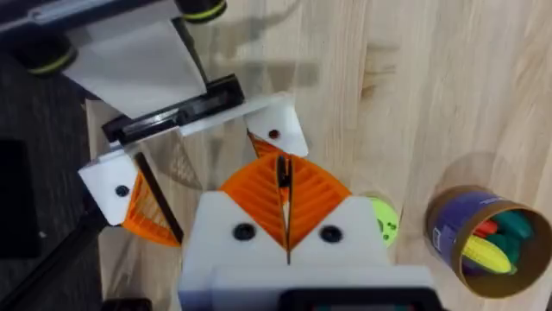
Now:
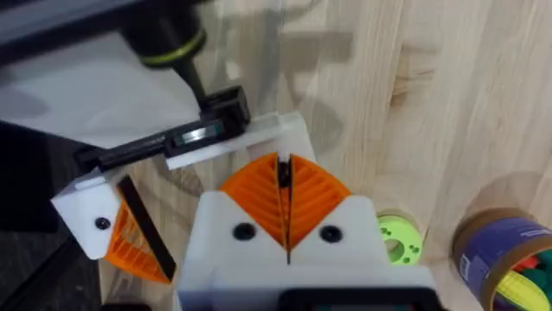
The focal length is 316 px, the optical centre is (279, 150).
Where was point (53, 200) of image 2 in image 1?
[80, 172]
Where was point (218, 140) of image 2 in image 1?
[223, 108]
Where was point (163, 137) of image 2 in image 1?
[177, 109]
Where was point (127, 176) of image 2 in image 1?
[140, 152]
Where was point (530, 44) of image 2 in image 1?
[473, 41]
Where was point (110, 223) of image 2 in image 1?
[129, 190]
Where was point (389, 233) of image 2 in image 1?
hidden
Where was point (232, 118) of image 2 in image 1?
[232, 92]
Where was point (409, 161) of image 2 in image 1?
[381, 147]
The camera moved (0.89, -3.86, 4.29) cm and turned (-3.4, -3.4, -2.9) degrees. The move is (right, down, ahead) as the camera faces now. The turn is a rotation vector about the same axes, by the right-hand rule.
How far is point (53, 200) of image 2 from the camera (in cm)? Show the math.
Match in image 1: (80, 172)
Lens distortion: small
With the camera's turn undone = (80, 172) rotated by (3.4, 3.4, 2.9) degrees = (105, 144)
Parallax in y = 144 − 200 = -56 px
Pixels from centre = 144 − 150 = -6 px
Depth = (focal length × move down − pixels from centre × move ahead) / parallax = (316 × (-3.86) − (-6) × 4.29) / (-56) = (-1219.76 − (-25.74)) / (-56) = -1194.02 / (-56) = 21.3 cm
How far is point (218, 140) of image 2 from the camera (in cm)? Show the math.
Match in image 1: (223, 108)
Lens distortion: small
With the camera's turn undone = (223, 108) rotated by (3.4, 3.4, 2.9) degrees = (244, 87)
Parallax in y = 87 − 140 = -53 px
Pixels from centre = 87 − 150 = -63 px
Depth = (focal length × move down − pixels from centre × move ahead) / parallax = (316 × (-3.86) − (-63) × 4.29) / (-53) = (-1219.76 − (-270.27)) / (-53) = -949.49 / (-53) = 17.9 cm
